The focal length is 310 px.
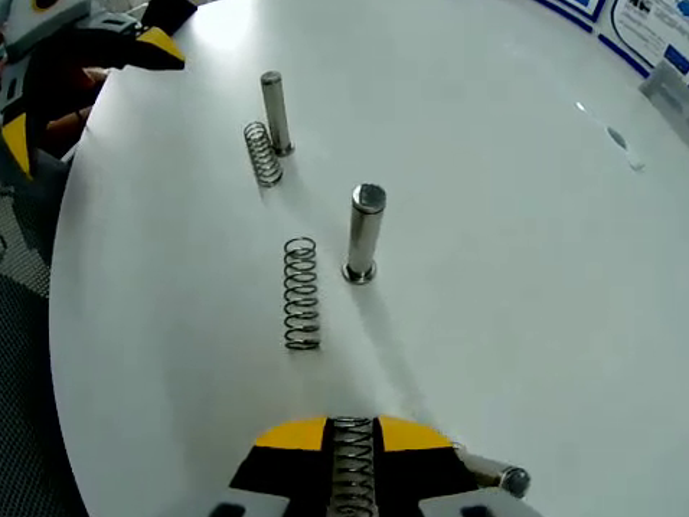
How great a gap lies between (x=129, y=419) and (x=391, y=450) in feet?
0.425

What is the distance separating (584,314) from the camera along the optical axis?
140 mm

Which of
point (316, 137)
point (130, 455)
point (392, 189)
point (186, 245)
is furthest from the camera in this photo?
point (316, 137)

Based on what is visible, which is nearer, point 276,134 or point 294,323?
point 294,323

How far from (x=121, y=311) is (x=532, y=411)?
22.4 cm

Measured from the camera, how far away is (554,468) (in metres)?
0.100

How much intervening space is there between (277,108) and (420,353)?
0.149 meters

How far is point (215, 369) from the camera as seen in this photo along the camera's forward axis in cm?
12.5

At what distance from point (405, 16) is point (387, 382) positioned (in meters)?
0.483

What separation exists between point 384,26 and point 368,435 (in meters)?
0.434

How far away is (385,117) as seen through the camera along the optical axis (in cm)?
20.9

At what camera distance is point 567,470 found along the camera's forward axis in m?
0.099

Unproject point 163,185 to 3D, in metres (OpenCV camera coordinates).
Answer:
(-0.122, -0.051, 0.177)

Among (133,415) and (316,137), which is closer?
(133,415)

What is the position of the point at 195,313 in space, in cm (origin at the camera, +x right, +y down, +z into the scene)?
(-7.4, 2.6, 13.7)

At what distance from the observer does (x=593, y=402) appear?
0.378 ft

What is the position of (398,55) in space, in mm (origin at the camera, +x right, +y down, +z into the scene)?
(55, -215, 267)

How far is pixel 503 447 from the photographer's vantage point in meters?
0.109

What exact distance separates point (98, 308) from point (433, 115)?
267 millimetres

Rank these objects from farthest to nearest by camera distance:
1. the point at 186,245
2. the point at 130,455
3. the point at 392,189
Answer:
the point at 392,189 > the point at 186,245 > the point at 130,455

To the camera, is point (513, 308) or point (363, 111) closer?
point (513, 308)

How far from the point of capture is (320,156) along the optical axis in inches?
7.35

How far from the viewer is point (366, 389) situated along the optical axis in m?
0.124
